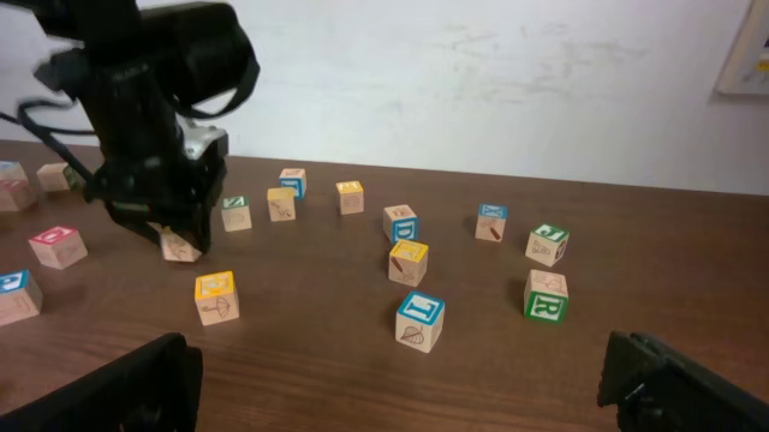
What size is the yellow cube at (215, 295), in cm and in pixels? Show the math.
Real size: about 4.1 cm
Edge pixels: (211, 275), (221, 322)
Apparent size = sqrt((221 - 211)^2 + (322 - 275)^2) = 48 px
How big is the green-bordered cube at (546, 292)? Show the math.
Real size: about 4.3 cm
Edge pixels: (542, 320), (550, 273)
Apparent size = sqrt((550 - 542)^2 + (320 - 273)^2) = 48 px
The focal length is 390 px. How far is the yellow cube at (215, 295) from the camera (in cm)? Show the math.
Depth = focal length * real size / apparent size = 390 * 4.1 / 48 = 33.3 cm
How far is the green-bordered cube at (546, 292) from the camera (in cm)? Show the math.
Depth = focal length * real size / apparent size = 390 * 4.3 / 48 = 34.9 cm
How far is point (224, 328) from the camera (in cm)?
32.8
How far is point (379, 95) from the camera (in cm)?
58.0
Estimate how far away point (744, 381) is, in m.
0.290
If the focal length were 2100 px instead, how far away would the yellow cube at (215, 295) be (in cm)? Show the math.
Depth = focal length * real size / apparent size = 2100 * 4.1 / 48 = 179.4 cm
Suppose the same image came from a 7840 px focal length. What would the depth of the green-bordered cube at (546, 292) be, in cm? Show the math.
Depth = focal length * real size / apparent size = 7840 * 4.3 / 48 = 702.3 cm
